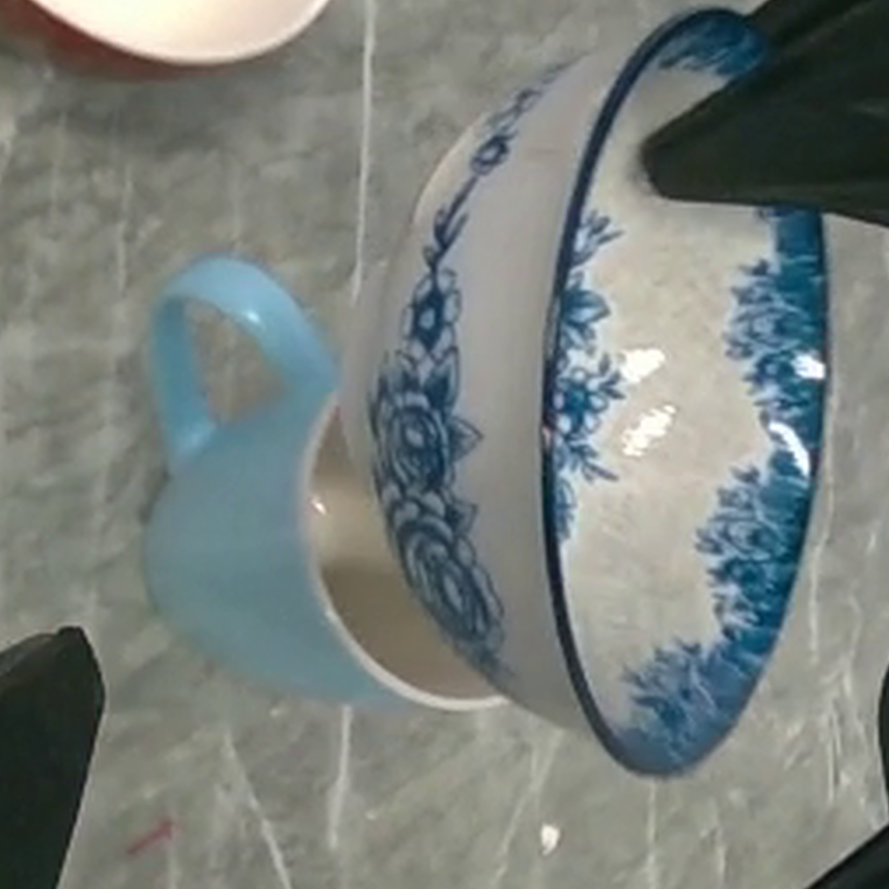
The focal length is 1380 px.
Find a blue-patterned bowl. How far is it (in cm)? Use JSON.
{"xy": [593, 355], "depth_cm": 25.8}
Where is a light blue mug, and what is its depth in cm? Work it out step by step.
Pixel: (274, 572)
Edge pixels: (158, 307), (352, 703)
Size in the image = √((352 - 158)² + (703 - 307)²) = 441 px
Physical size ≈ 9.9 cm
Depth = focal length · physical size / size in the image = 1380 · 9.9 / 441 = 31.0 cm
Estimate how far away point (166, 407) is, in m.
0.335
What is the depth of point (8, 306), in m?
0.345
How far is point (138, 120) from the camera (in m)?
0.373
